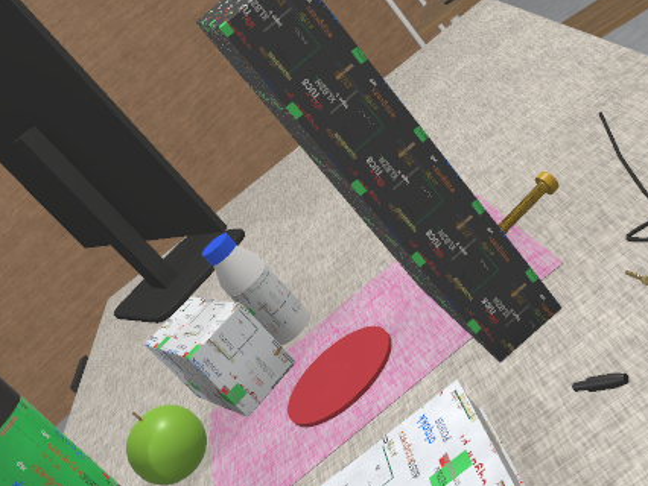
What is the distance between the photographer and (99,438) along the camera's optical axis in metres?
1.041

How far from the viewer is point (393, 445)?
582 mm

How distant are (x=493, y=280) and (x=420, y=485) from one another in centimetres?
14.5

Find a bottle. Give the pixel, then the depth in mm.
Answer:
[257, 289], 872 mm

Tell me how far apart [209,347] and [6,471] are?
18.2 cm

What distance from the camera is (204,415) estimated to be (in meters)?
0.894

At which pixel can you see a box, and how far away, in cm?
(378, 157), 57.0 cm

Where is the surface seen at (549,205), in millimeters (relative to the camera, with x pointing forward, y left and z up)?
(748, -181, 30)

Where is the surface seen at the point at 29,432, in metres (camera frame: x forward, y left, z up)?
(0.741, 0.225, -0.145)

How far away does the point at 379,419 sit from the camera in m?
0.673

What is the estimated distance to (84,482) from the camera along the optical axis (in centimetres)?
75.9

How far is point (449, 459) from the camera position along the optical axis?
0.532 metres

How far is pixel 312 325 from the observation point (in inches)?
34.84

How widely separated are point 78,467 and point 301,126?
366 mm

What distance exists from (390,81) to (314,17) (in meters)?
0.868

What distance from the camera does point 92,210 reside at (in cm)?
125.1
